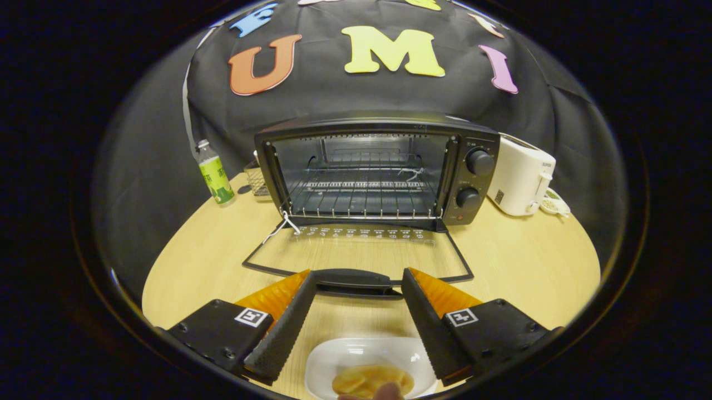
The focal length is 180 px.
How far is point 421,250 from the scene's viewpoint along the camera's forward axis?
0.802 feet

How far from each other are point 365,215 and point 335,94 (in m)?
0.483

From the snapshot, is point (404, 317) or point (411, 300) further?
point (404, 317)

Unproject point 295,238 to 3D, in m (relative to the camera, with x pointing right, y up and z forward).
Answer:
(-0.110, -0.069, 0.278)

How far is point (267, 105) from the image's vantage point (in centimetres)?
47.6

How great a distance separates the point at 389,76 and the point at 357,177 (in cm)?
42.8

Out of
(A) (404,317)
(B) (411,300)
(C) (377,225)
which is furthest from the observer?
(C) (377,225)

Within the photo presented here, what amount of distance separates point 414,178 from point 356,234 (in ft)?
0.628

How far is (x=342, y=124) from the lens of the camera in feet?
0.615

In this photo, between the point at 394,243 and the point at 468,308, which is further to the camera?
the point at 394,243

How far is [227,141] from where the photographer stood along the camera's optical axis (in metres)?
0.529

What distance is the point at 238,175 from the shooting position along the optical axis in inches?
22.75

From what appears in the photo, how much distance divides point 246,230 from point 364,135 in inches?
11.64

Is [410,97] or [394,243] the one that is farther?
[410,97]

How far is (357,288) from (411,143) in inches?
15.28

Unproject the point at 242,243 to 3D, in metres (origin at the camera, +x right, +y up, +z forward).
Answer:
(-0.218, -0.087, 0.267)

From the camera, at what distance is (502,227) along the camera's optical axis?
26.8cm

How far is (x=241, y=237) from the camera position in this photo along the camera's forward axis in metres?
0.281

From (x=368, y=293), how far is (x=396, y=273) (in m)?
0.055

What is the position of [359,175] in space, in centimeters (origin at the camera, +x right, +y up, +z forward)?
(-0.5, 7.0, 40.2)

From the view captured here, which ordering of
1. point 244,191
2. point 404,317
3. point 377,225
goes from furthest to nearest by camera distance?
point 244,191
point 377,225
point 404,317

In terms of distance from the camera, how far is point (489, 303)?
64 mm

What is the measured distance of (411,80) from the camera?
442 millimetres
